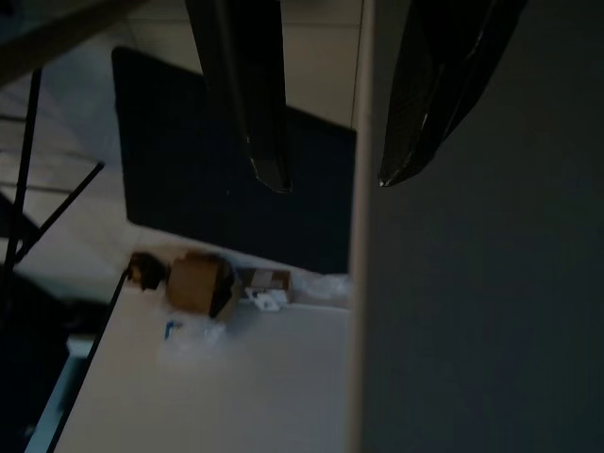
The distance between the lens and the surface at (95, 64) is 87.2cm.
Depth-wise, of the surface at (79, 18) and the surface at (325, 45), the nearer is the surface at (79, 18).
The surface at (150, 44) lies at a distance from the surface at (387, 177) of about 92.3cm.
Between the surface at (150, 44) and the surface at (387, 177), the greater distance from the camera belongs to the surface at (150, 44).
